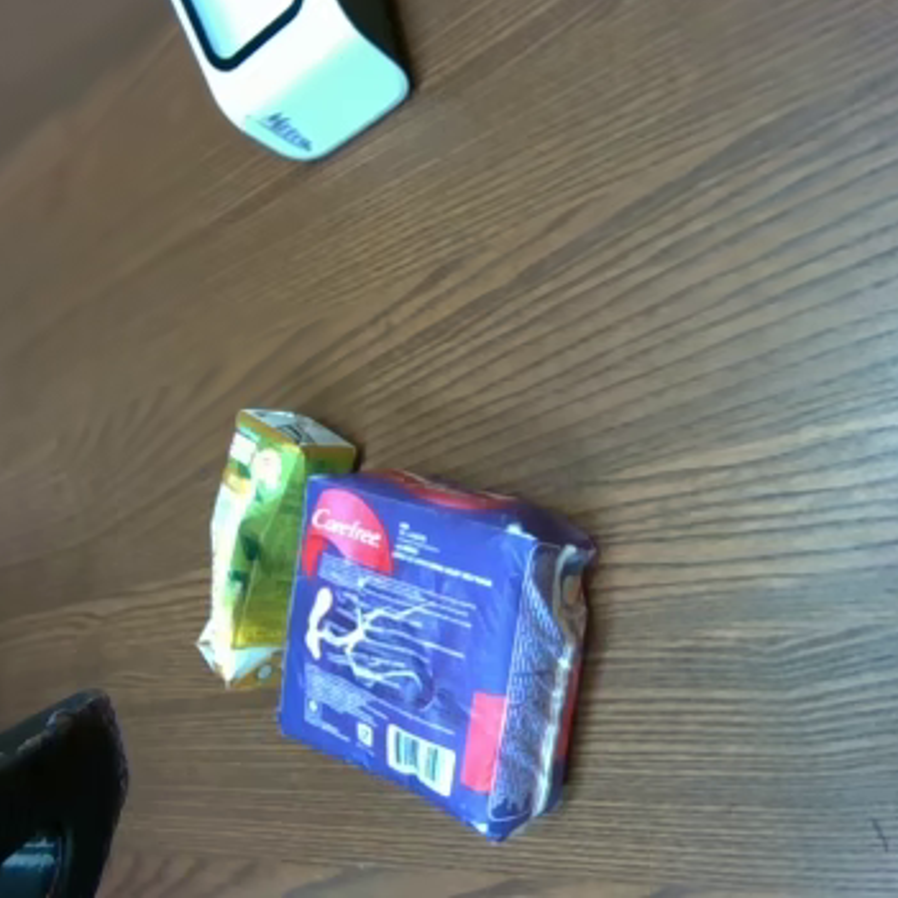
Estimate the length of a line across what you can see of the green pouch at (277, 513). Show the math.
Real size ≈ 14.3 cm
Endpoints: (235, 685), (302, 415)
Apparent size = √((302 - 235)² + (685 - 415)²) = 278 px
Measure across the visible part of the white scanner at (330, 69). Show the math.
Real size ≈ 10.6 cm
Endpoints: (200, 69), (410, 69)
Apparent size = 410 - 200 = 210 px
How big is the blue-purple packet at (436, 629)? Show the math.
Real size ≈ 11.8 cm
Endpoints: (412, 789), (457, 491)
Apparent size = √((457 - 412)² + (789 - 491)²) = 301 px
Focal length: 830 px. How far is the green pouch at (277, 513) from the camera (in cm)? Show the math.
Distance = focal length × real size / apparent size = 830 × 14.3 / 278 = 42.7 cm
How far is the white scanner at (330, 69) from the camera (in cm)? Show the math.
Distance = focal length × real size / apparent size = 830 × 10.6 / 210 = 41.9 cm
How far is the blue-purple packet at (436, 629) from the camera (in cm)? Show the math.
Distance = focal length × real size / apparent size = 830 × 11.8 / 301 = 32.5 cm
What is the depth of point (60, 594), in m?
0.58
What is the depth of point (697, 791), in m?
0.32
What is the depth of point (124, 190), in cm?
57.1
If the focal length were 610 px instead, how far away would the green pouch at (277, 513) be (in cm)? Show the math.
Distance = focal length × real size / apparent size = 610 × 14.3 / 278 = 31.4 cm
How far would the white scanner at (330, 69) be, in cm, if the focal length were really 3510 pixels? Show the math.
Distance = focal length × real size / apparent size = 3510 × 10.6 / 210 = 177.2 cm
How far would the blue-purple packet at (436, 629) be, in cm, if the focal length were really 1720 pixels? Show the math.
Distance = focal length × real size / apparent size = 1720 × 11.8 / 301 = 67.4 cm
